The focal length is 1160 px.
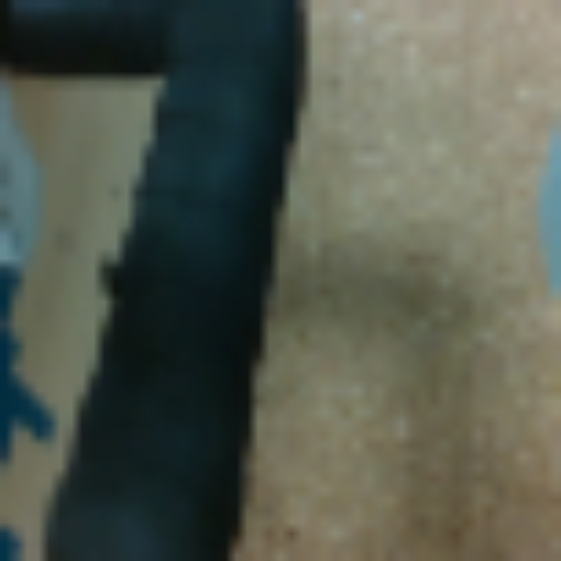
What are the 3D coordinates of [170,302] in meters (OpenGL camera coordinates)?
(-0.019, -0.004, -0.199)

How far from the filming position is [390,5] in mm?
418

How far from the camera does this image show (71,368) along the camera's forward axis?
27.8cm

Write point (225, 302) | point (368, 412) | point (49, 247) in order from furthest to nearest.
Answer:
point (368, 412) > point (49, 247) > point (225, 302)

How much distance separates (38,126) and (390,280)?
0.130 metres

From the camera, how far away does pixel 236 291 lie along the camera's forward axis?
0.205 m

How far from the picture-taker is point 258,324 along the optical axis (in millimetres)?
210

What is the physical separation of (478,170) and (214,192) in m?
0.180

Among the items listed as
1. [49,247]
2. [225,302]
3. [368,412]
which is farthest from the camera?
[368,412]

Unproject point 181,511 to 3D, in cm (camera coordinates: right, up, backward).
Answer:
(-1.5, -3.5, -18.0)

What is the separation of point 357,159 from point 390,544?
13.2cm

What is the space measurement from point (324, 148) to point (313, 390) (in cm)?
9.1

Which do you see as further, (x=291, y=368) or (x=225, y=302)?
(x=291, y=368)

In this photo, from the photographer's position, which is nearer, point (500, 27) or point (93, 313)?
point (93, 313)

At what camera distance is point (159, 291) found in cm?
20.0

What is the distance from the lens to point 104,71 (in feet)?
0.854

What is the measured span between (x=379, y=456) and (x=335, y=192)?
0.310ft

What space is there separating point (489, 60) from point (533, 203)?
0.197 ft

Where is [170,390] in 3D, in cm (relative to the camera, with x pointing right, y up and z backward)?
(-1.8, -1.8, -19.1)

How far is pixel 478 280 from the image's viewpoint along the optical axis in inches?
13.89

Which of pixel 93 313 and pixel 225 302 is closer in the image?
pixel 225 302

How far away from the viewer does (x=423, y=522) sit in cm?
31.7

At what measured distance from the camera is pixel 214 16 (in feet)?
0.773
